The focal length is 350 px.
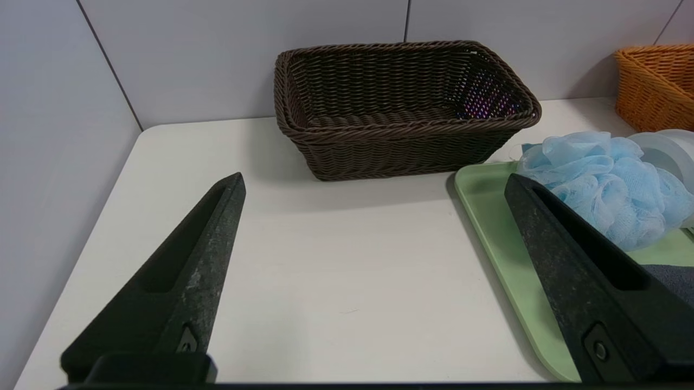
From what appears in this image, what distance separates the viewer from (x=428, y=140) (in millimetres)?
386

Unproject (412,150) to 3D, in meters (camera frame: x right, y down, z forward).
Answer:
(0.080, -0.049, 0.402)

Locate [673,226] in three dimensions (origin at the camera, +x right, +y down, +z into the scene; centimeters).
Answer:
(28.9, 3.0, 30.4)

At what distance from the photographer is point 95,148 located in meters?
0.431

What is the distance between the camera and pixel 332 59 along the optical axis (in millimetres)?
487

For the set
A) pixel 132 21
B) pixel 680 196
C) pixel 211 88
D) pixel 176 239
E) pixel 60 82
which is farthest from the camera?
pixel 211 88

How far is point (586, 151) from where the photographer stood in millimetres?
309

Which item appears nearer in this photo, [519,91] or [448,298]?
[448,298]

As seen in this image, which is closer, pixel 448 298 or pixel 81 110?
pixel 448 298

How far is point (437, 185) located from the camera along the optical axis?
43.9 centimetres

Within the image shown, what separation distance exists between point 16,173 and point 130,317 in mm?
360

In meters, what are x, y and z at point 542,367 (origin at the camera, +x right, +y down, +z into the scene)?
(0.165, 0.145, 0.287)

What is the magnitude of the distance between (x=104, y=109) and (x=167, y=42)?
12.0 centimetres

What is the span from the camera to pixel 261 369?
290 millimetres

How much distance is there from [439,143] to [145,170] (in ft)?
1.258

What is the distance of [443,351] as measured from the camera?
0.298m

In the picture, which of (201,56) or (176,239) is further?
(201,56)

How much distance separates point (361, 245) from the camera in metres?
0.378

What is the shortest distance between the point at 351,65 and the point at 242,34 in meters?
0.152

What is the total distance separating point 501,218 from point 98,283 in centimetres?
43.4

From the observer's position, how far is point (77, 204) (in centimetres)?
39.5

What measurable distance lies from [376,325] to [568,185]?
0.700 ft

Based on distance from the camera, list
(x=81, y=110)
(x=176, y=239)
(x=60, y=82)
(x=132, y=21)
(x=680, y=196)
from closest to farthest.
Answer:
(x=176, y=239) < (x=680, y=196) < (x=60, y=82) < (x=81, y=110) < (x=132, y=21)
